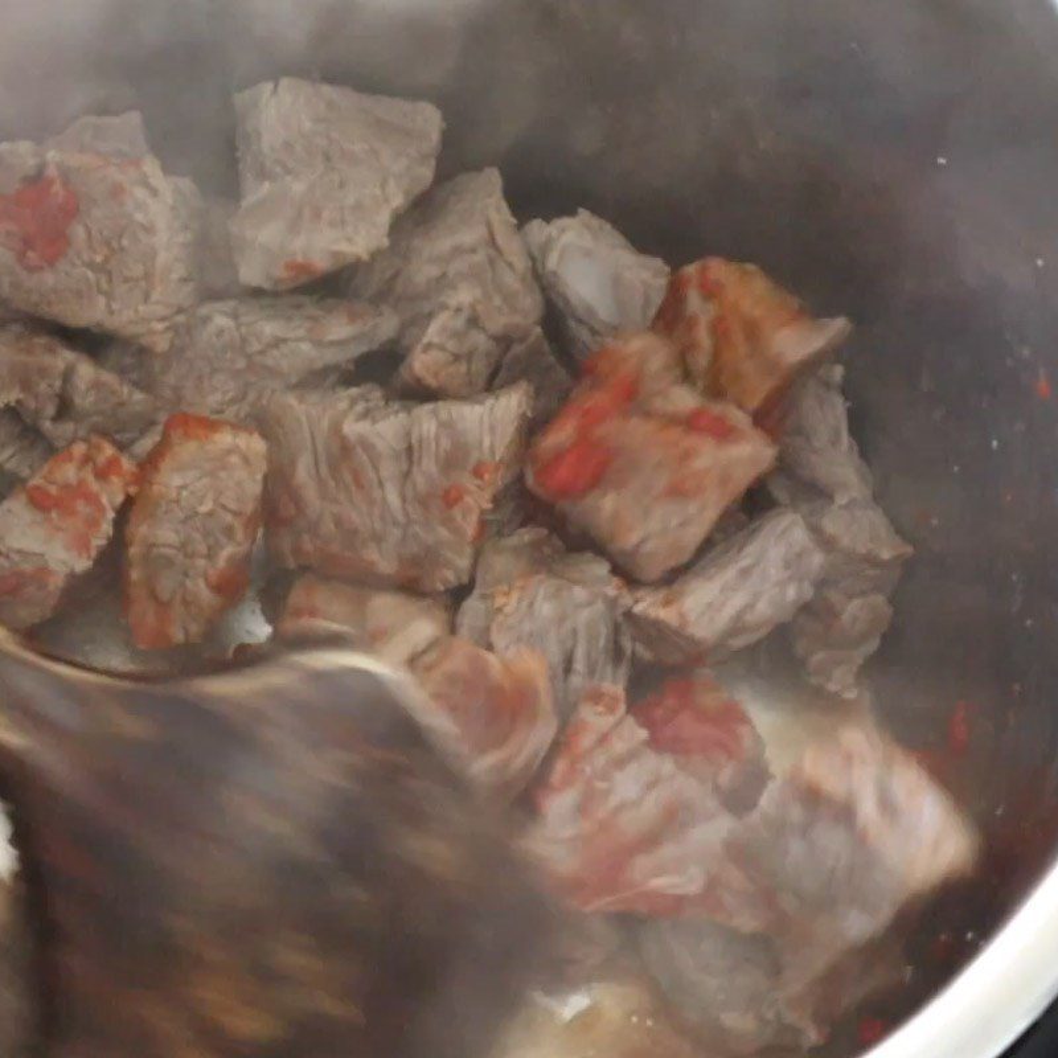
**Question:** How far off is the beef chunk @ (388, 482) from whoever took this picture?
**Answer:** 30.3 cm

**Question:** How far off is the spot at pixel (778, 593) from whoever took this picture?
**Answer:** 29.6 cm

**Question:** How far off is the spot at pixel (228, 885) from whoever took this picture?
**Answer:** 25.5 cm

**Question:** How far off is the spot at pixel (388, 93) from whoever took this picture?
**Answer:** 31.0 cm

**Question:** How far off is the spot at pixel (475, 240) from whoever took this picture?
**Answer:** 30.7 cm

